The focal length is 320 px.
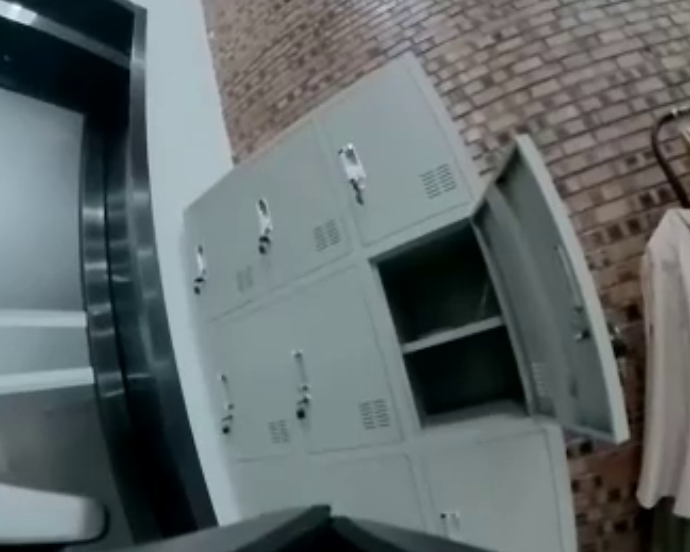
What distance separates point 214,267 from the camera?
0.990 m

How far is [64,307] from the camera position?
82.9 cm

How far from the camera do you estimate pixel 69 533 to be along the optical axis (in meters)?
0.104

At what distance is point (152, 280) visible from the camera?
92.5cm

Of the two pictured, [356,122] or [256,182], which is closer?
[356,122]

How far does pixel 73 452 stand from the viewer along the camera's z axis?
65.8 centimetres

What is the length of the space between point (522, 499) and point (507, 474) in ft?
0.216

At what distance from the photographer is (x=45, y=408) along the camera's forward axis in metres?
0.653

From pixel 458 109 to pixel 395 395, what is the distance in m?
1.043

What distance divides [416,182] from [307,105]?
1011 mm

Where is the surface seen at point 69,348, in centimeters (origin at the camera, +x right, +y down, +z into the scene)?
(-86.0, 19.2, 78.8)

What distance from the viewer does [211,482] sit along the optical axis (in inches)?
31.70

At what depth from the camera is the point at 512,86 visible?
41.52 inches

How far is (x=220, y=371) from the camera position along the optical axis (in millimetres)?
917

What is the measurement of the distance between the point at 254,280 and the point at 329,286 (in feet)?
0.815

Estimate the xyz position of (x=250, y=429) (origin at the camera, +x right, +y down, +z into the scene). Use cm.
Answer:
(-27.6, 43.9, 83.3)

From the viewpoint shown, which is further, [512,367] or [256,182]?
[256,182]

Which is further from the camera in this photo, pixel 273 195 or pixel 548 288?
pixel 273 195

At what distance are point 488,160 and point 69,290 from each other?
57.89 inches

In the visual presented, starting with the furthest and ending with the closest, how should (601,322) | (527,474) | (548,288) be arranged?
(527,474), (548,288), (601,322)

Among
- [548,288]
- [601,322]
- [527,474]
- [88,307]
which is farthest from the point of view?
[88,307]

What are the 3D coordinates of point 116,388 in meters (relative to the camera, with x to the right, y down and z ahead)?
(-0.740, 0.339, 0.848)

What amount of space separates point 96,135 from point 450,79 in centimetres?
145.5
